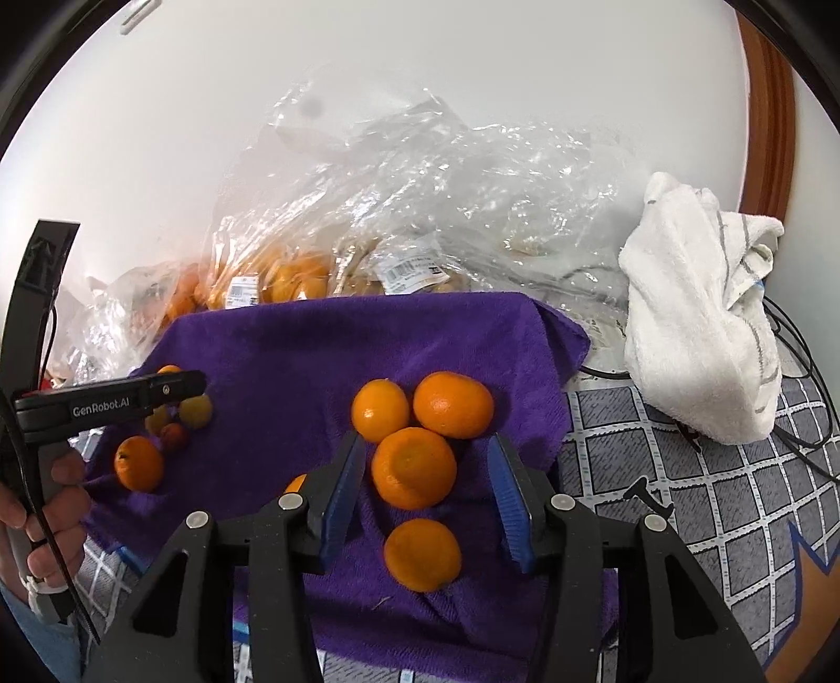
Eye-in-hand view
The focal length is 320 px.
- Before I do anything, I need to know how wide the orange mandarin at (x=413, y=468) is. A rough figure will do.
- 4 cm
